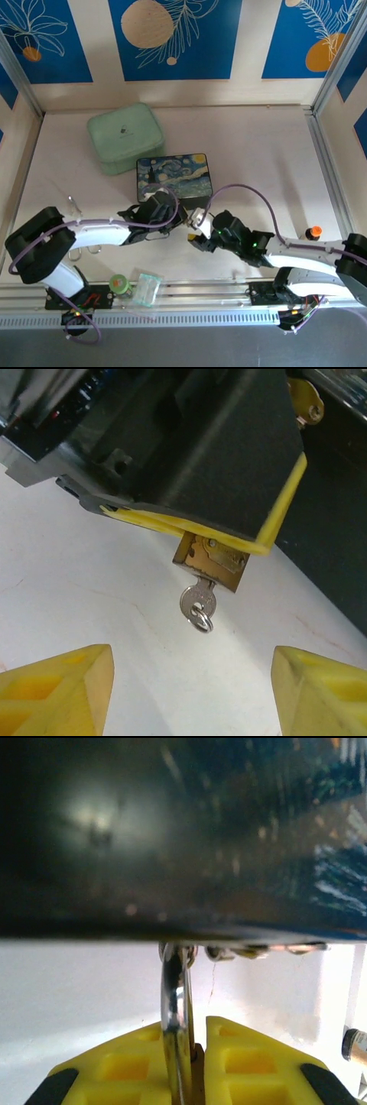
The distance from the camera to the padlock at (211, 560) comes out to 10.7 cm.
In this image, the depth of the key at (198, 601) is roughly 11.6 cm.
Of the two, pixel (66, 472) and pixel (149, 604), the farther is pixel (149, 604).
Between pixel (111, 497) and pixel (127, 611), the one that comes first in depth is pixel (111, 497).
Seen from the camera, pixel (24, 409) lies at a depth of 6.4 cm.
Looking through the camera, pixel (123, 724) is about 13.7 cm away.
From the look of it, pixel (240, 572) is 11.6 cm from the camera.
